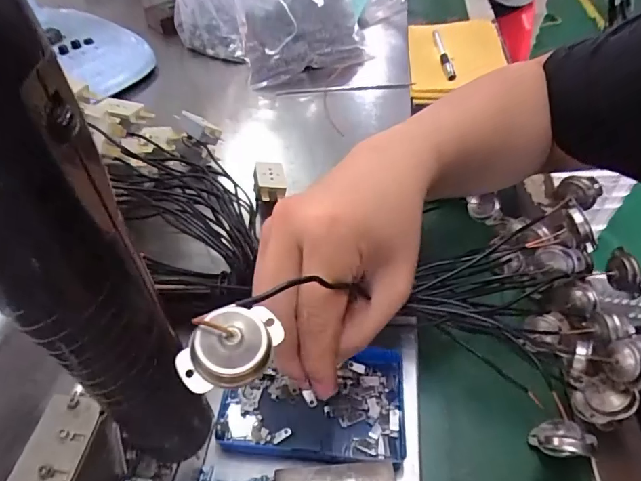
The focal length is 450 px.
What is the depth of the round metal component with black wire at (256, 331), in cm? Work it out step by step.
Edges: (177, 371), (366, 289)
Actual size ≈ 6.6 cm
Size in the image = √((366 − 177)² + (371 − 289)²) = 206 px
Depth = focal length × actual size / size in the image = 450 × 6.6 / 206 = 14.4 cm
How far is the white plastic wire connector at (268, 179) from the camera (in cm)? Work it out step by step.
Edges: (270, 162), (270, 201)
Actual size ≈ 3.7 cm
Size in the image = 201 − 162 = 39 px
Depth = focal length × actual size / size in the image = 450 × 3.7 / 39 = 42.7 cm
